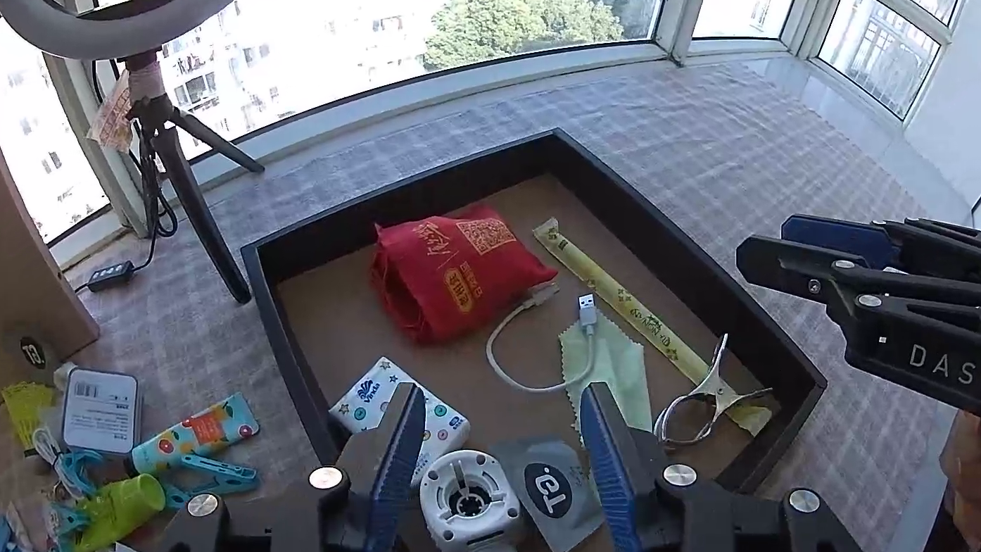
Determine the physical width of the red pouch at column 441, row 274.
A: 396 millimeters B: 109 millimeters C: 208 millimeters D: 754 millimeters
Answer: B
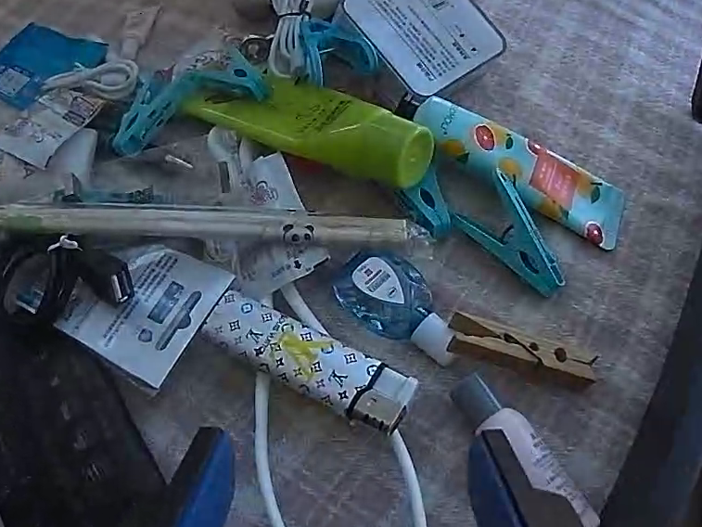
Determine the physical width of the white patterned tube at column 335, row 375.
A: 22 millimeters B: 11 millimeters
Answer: A
